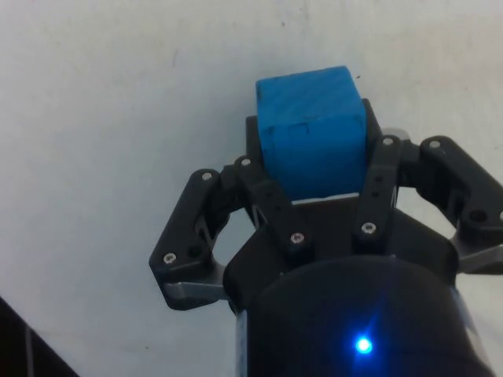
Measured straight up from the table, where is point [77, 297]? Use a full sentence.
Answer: Measured up from the table, point [77, 297] is at 0.0 inches.
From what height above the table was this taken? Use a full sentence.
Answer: The lens's height over the table is 12.8 inches.
